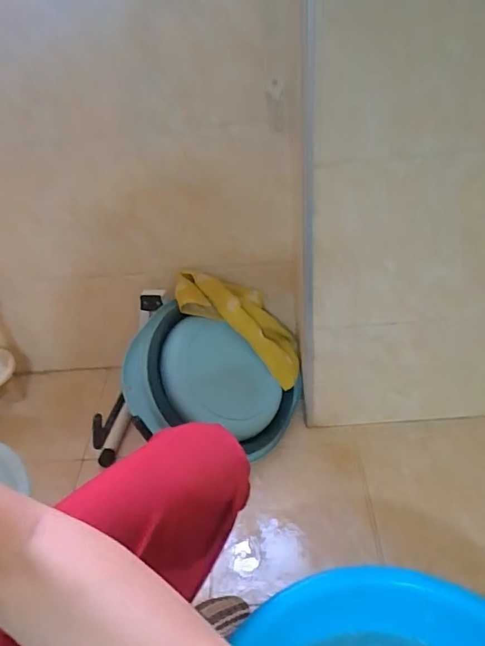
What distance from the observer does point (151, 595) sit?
0.921ft

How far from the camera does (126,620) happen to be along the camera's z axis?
0.869ft

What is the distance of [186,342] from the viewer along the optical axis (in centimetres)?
86.5

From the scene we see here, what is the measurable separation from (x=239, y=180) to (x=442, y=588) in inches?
28.42

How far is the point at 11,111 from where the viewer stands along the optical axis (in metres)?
0.830

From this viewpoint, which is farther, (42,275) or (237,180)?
(42,275)

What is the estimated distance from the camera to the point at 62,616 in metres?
0.264

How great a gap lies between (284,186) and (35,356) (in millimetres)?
747

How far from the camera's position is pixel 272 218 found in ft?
3.029

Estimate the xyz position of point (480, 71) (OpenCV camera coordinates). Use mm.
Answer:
(294, -311, 550)

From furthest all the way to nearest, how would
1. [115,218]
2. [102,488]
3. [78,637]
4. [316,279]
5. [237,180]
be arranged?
[115,218] > [237,180] > [316,279] > [102,488] > [78,637]

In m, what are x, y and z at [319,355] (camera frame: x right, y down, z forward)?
(0.148, 0.062, 0.852)

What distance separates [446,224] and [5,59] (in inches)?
32.49

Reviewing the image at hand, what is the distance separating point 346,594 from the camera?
590 millimetres

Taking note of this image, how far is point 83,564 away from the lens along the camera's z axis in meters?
0.277

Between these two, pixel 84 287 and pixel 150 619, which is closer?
pixel 150 619

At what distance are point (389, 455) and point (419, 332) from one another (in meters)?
0.265

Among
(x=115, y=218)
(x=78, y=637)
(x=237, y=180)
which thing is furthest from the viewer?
(x=115, y=218)

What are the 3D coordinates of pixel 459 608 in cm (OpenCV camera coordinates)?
(27.6, 36.3, 56.5)

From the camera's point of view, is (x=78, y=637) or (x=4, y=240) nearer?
(x=78, y=637)

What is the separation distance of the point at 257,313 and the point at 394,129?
472mm

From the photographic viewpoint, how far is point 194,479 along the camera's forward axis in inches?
17.47

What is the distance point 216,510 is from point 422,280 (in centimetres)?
53.0
